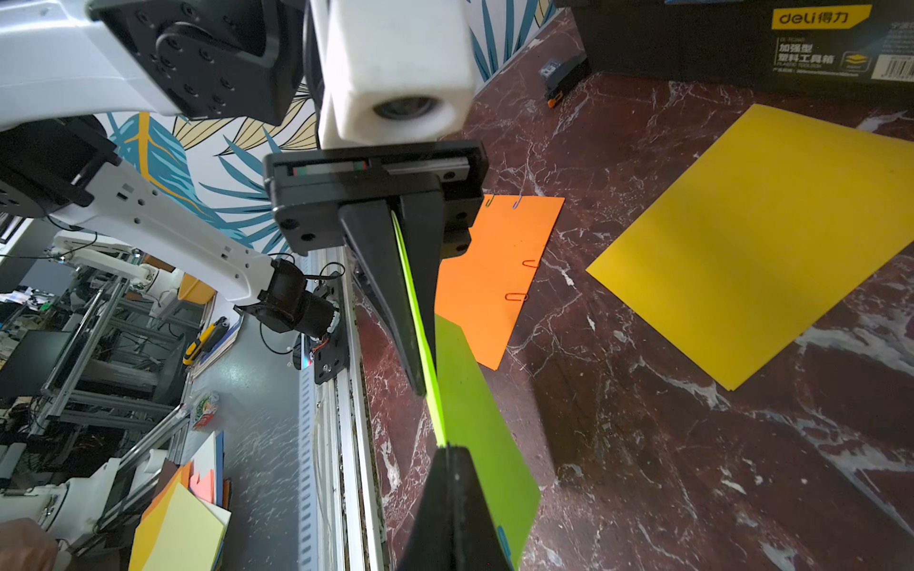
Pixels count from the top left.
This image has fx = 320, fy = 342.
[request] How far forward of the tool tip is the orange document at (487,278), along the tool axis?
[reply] 12.0 in more.
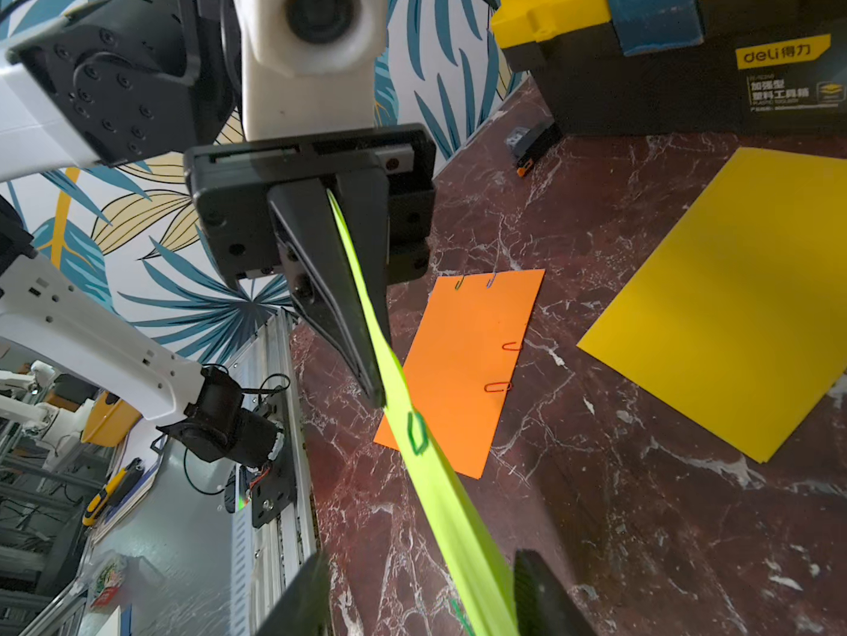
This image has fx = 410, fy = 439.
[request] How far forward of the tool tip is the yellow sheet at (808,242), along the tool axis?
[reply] 8.7 in more.
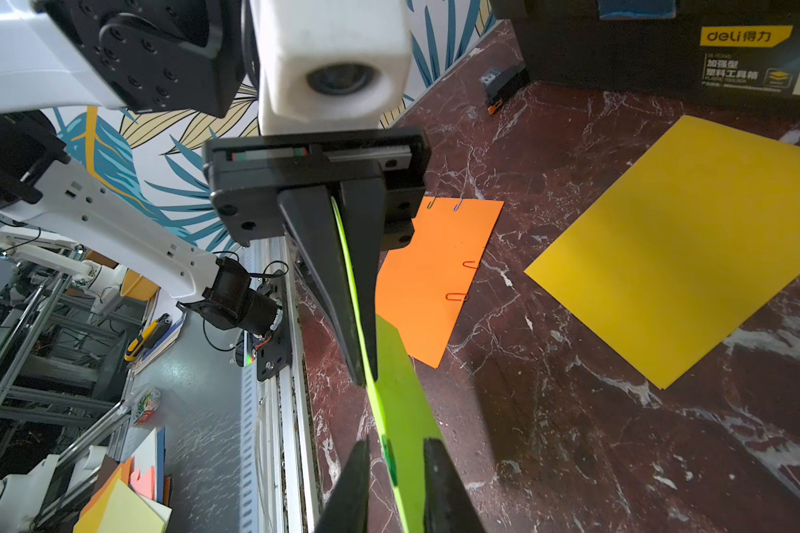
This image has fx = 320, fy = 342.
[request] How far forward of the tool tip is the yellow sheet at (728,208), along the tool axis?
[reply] 7.9 in more.
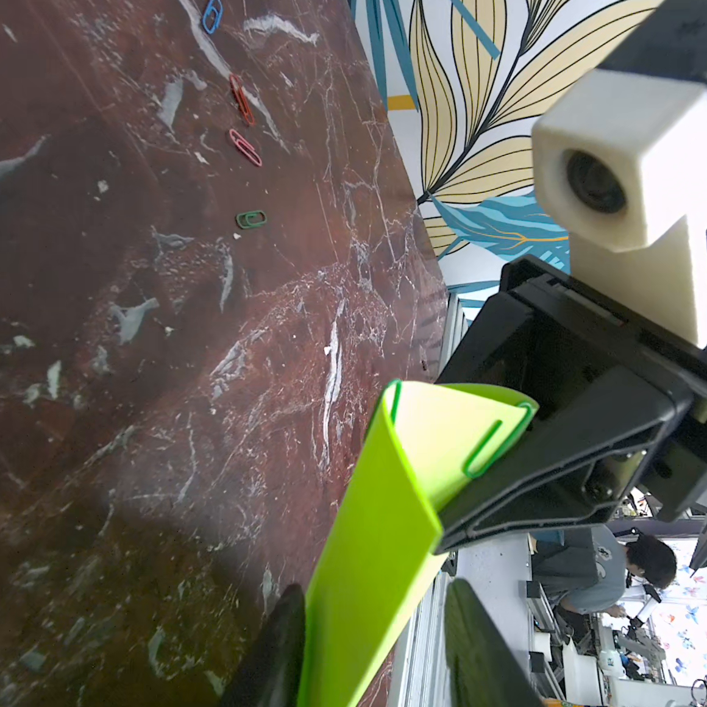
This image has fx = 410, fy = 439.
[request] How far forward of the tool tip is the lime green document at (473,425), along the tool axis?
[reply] 1.1 in more.
